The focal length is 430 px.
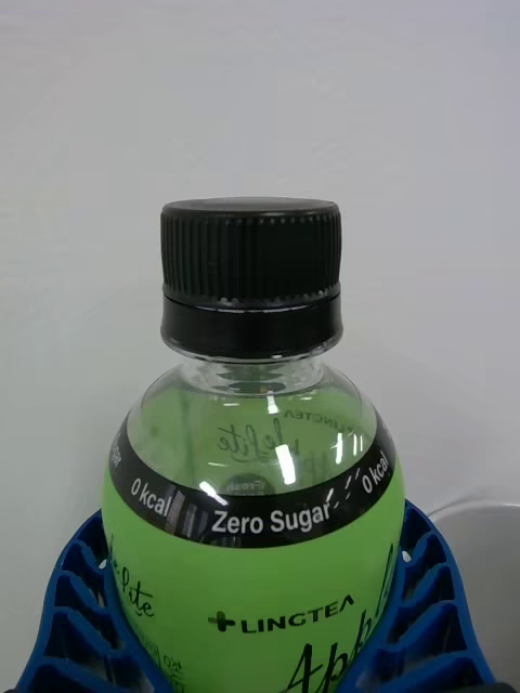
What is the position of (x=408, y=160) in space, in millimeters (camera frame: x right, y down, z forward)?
(89, -111, 250)

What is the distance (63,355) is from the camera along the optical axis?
0.212 m

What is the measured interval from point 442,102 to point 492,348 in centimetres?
15.9

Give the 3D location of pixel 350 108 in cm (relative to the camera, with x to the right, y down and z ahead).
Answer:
(5.1, -13.4, 23.6)

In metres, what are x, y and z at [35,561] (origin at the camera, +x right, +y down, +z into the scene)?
(-0.114, 0.109, 0.216)

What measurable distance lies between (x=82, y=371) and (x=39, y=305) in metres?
0.038

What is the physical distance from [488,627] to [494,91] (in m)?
0.397

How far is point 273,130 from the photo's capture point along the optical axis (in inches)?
8.91

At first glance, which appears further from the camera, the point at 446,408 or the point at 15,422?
the point at 446,408

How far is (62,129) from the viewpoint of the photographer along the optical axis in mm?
199

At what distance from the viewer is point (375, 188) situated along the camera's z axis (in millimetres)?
246

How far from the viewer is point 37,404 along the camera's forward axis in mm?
212

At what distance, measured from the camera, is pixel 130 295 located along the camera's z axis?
216 millimetres

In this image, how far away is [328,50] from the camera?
0.745ft

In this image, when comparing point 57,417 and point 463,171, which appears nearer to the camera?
point 57,417

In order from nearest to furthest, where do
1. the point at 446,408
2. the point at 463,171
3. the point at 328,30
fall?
the point at 328,30, the point at 463,171, the point at 446,408

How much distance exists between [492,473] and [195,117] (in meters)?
0.331

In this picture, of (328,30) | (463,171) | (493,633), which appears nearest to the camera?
(328,30)

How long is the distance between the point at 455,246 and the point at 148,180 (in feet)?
0.613

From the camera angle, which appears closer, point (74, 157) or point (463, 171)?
point (74, 157)

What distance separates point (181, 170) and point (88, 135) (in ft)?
0.151

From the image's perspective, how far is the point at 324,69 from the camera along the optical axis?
0.228 meters

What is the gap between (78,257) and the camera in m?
0.207
